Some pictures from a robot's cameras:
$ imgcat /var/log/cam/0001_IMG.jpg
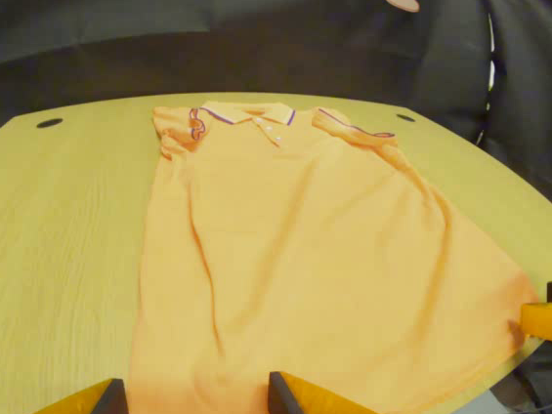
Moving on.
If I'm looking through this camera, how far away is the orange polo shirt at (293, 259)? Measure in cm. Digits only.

24.9

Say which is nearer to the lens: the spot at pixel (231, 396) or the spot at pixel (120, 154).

spot at pixel (231, 396)

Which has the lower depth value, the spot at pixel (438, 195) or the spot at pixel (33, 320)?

spot at pixel (33, 320)

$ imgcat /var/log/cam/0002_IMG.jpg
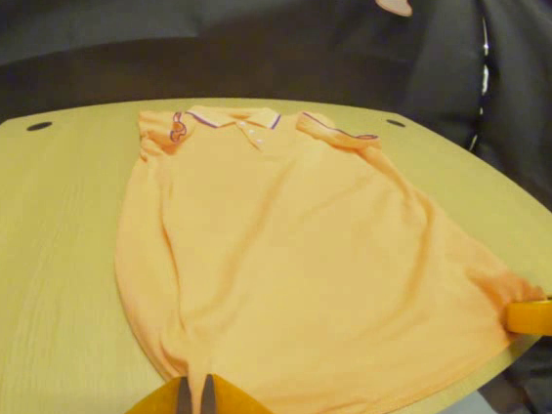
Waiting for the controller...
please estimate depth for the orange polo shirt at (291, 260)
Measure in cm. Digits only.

24.6

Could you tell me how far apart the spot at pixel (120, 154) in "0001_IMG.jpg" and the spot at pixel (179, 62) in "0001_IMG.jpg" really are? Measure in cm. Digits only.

42.4

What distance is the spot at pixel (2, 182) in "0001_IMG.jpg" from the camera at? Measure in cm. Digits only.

29.3

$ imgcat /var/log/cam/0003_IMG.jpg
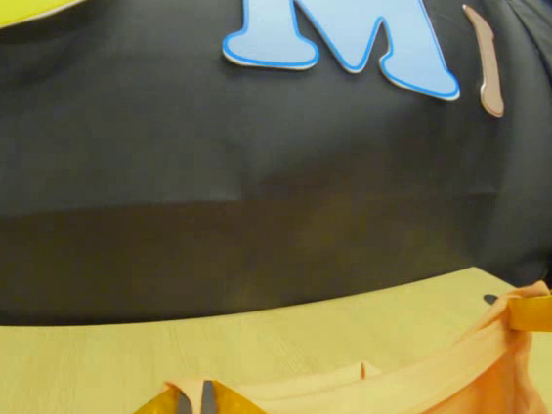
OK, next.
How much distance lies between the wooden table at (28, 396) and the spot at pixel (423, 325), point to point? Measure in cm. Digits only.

52.9

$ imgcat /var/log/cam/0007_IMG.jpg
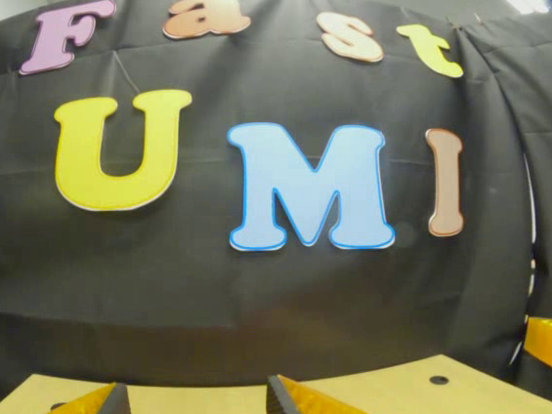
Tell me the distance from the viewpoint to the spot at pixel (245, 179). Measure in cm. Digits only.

72.9

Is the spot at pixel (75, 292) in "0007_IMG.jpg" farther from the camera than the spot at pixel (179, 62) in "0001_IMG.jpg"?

no

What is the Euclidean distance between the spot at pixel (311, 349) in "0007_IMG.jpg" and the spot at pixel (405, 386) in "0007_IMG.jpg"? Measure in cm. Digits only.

28.0

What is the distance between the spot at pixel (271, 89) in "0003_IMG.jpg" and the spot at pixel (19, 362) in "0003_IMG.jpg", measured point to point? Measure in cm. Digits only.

48.7

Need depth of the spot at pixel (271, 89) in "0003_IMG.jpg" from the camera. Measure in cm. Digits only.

37.5

